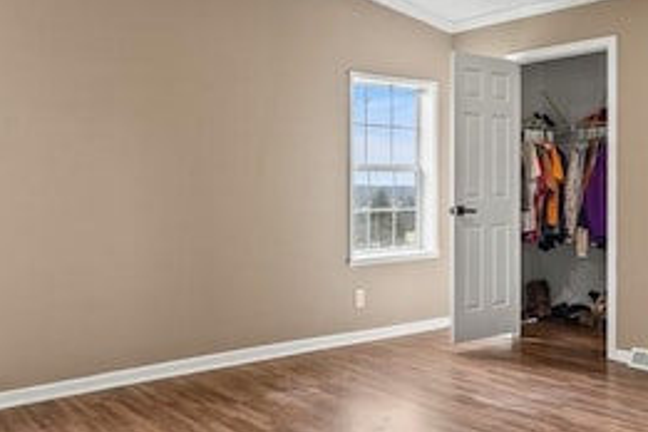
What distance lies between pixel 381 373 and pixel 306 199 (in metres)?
1.23

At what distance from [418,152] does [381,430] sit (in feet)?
9.04

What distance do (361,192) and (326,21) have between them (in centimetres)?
125

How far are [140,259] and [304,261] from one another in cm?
122

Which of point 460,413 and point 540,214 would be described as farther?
point 540,214

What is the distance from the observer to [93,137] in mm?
3820

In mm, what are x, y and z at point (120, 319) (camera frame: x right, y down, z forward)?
(-1165, 579, 3977)

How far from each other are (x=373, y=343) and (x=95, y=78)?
2.66 metres

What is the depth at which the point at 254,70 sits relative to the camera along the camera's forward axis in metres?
4.54

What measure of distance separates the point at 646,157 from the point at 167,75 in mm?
3010

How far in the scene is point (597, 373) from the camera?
4.54 metres

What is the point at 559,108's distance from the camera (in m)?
6.25

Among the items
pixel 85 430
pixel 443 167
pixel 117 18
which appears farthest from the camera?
pixel 443 167

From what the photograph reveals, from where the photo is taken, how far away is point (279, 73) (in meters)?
4.67

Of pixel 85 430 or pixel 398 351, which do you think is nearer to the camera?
pixel 85 430

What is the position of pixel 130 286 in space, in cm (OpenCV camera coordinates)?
(-112, 40, 400)

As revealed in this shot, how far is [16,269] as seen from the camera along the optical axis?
358cm

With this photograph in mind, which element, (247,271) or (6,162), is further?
(247,271)

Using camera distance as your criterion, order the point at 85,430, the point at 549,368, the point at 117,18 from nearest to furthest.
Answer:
the point at 85,430 < the point at 117,18 < the point at 549,368

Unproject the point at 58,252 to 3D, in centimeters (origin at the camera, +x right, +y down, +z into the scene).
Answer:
(-143, 19, 372)

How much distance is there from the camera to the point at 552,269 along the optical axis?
21.0ft

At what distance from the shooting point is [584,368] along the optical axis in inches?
183

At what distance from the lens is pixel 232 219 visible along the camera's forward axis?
14.6 ft
